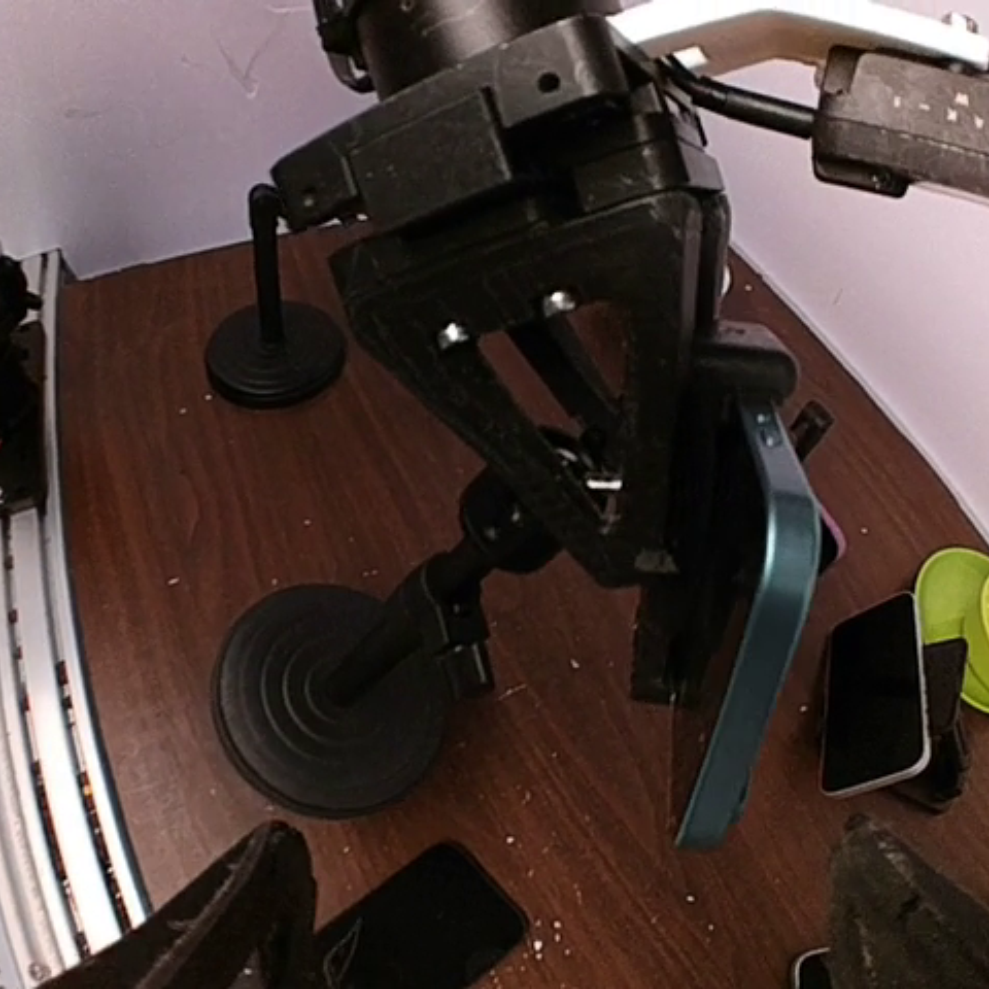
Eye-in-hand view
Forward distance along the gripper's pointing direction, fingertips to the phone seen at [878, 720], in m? The gripper's remaining advance to be level with the phone seen at [878, 720] is 0.226 m.
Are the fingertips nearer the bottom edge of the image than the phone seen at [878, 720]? Yes.
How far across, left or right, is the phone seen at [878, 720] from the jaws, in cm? In the left-right direction, the phone seen at [878, 720] is displaced from the claw by 19.1 cm to the right.
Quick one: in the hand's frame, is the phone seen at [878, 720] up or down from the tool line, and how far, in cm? In the gripper's own frame, the vertical correction needed to align with the phone seen at [878, 720] is 19.0 cm down.
